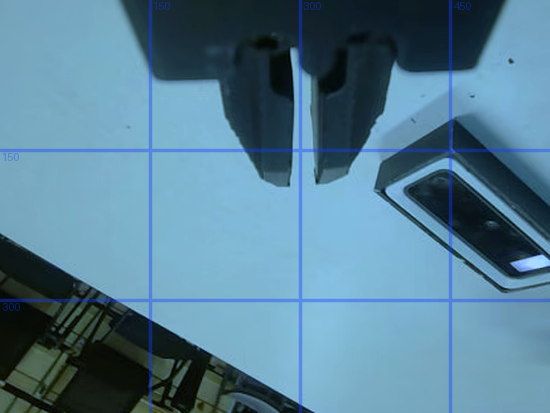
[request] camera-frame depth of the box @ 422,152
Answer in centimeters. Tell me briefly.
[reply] About 17.1 cm from the camera.
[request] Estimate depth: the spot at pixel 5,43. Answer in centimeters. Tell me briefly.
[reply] Its depth is about 23.7 cm.
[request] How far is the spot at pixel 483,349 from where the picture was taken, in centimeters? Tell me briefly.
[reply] It's roughly 32.6 cm from the lens.
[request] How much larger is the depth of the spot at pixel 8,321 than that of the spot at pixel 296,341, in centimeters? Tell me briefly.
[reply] Roughly 173.2 cm farther from the camera.
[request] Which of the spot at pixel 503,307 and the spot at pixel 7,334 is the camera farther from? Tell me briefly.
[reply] The more distant is the spot at pixel 7,334.
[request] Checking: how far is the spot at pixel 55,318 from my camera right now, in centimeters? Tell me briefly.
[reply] Estimated at 231.1 cm.
